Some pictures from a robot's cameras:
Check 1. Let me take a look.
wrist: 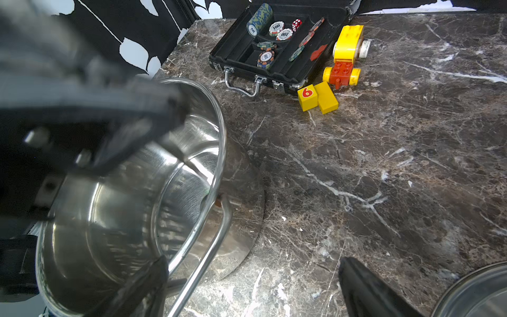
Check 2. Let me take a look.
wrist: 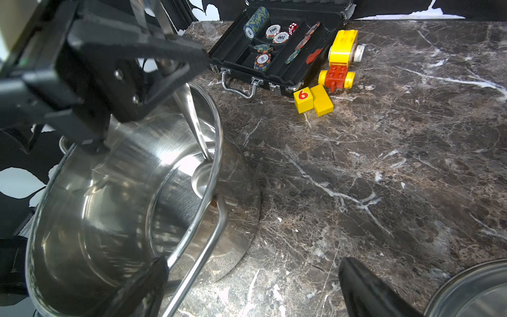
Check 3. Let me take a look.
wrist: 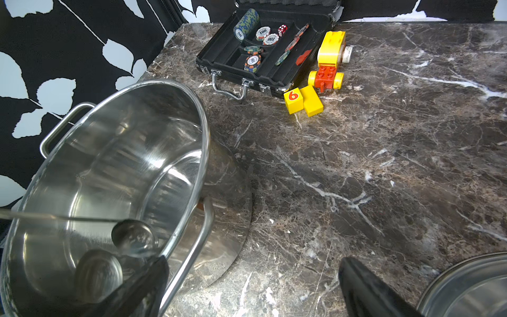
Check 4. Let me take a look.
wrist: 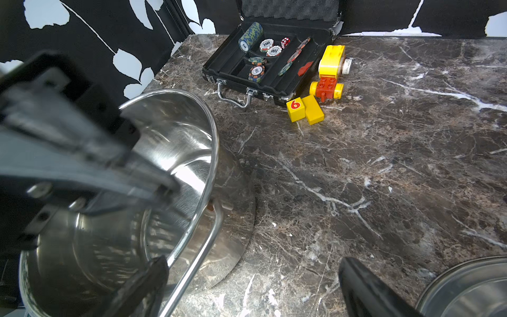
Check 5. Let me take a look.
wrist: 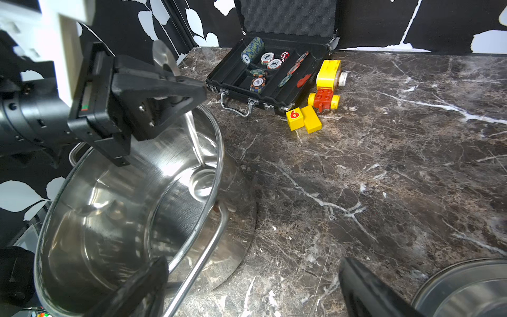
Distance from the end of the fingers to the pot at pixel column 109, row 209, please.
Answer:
0.321m
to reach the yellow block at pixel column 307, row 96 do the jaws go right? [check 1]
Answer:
Yes
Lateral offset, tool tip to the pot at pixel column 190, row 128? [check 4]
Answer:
Left: 0.103m
